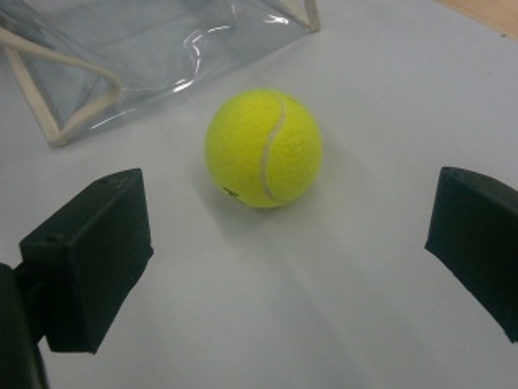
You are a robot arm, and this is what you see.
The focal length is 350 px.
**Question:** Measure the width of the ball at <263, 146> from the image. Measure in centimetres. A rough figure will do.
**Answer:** 6

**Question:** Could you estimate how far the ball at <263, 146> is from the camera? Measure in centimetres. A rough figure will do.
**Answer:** 18

